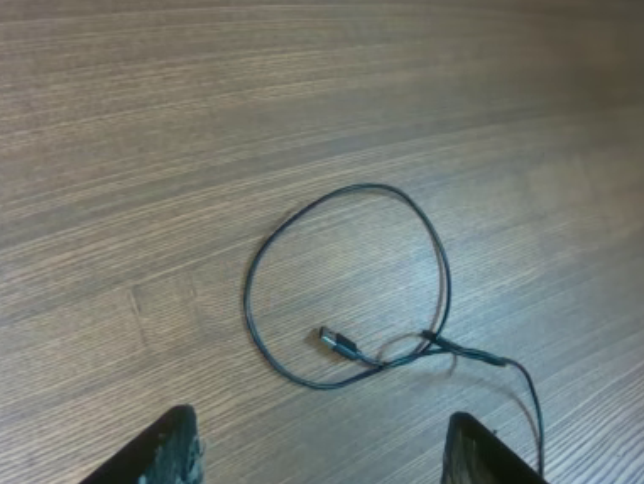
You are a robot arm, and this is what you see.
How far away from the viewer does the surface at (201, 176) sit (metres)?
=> about 0.378 metres
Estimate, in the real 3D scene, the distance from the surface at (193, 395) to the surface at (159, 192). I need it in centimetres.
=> about 13.2 centimetres
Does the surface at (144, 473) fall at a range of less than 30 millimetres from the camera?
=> no
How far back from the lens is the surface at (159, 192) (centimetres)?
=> about 36.1 centimetres
